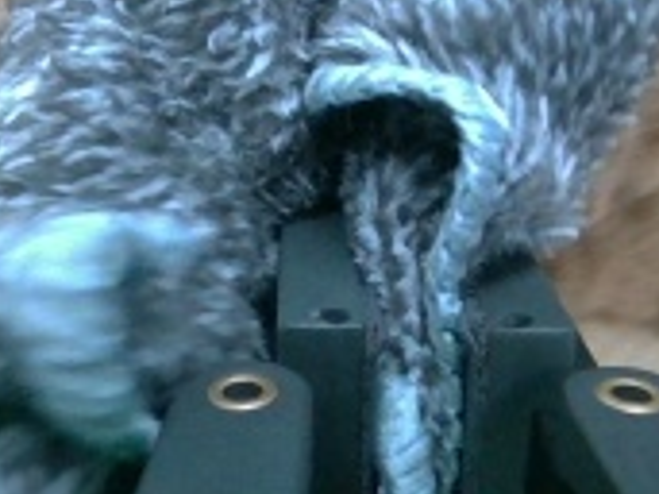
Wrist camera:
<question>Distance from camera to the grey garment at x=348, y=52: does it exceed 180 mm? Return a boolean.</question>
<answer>False</answer>
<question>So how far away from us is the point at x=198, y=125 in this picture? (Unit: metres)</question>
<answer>0.098 m.</answer>
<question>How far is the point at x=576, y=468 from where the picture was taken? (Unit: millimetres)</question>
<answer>71 mm.</answer>
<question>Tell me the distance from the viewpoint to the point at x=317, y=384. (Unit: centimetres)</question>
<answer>8.3 cm.</answer>
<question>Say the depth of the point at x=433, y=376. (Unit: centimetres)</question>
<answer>8.7 cm.</answer>
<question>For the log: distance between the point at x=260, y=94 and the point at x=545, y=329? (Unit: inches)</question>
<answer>1.7 in.</answer>
